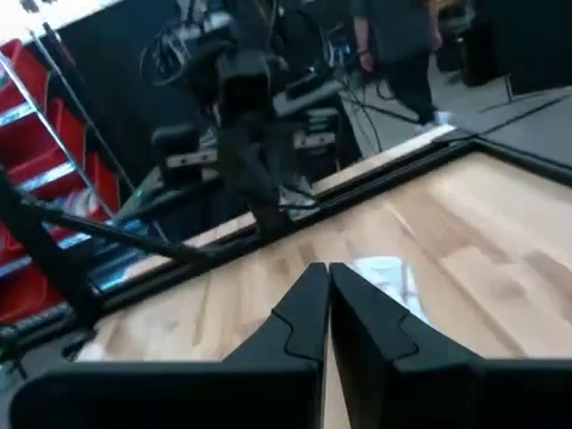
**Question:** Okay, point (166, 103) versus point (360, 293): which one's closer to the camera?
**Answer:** point (360, 293)

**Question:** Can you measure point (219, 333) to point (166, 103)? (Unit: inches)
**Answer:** 84.3

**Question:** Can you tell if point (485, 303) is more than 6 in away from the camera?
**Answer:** yes

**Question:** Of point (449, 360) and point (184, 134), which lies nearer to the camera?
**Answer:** point (449, 360)

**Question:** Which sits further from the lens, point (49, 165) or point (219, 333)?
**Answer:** point (49, 165)

